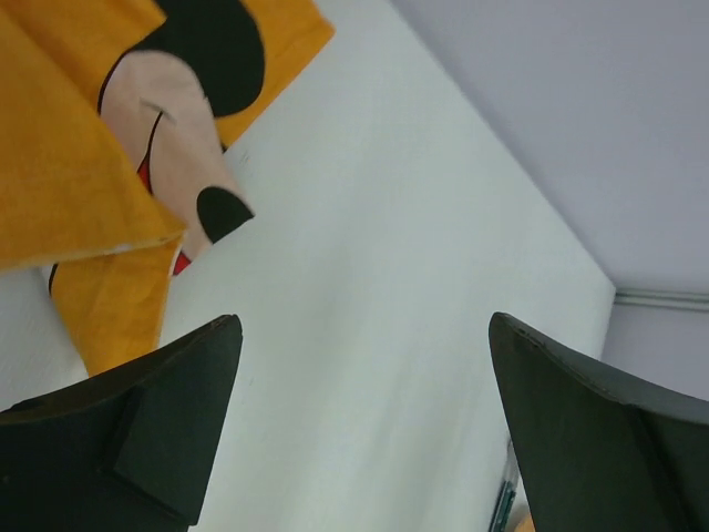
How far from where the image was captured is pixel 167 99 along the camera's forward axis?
0.987 feet

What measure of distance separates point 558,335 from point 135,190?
2.385 ft

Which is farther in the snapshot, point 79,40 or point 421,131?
point 421,131

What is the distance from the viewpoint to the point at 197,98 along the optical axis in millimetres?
315

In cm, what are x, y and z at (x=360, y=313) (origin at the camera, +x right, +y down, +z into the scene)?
(0.1, 5.0, 46.8)

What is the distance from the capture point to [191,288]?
1.151ft

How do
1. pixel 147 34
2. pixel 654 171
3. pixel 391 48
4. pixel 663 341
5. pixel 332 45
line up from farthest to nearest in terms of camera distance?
1. pixel 663 341
2. pixel 654 171
3. pixel 391 48
4. pixel 332 45
5. pixel 147 34

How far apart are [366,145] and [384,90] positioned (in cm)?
7.3

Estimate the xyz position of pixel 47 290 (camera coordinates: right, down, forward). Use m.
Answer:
(-0.212, 0.016, 0.290)

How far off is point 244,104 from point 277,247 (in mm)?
129

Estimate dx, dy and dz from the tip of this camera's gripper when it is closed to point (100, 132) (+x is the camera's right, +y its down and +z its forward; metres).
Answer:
(-0.163, -0.103, 0.118)

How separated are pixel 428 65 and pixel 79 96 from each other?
0.402 metres

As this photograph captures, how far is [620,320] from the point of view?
94.2cm

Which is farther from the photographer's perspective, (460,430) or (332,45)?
(460,430)

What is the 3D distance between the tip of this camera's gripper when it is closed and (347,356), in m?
0.317

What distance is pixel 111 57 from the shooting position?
0.284 m

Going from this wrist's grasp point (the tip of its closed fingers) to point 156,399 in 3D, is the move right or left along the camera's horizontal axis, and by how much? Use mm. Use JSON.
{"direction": "left", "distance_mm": 44}

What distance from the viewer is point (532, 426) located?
10.9cm

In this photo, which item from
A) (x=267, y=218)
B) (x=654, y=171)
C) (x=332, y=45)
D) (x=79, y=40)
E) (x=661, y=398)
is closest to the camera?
(x=661, y=398)

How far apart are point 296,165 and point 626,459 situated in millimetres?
382

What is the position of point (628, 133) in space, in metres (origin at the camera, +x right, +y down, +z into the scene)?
(0.333, -0.165, 0.530)

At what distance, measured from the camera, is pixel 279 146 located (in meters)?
0.403

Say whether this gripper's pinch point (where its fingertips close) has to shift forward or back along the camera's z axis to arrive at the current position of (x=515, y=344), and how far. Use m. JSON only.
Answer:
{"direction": "back", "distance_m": 0.029}

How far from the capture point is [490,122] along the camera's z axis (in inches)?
23.78

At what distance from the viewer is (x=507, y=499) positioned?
670mm

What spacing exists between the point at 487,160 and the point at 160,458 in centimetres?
60.6
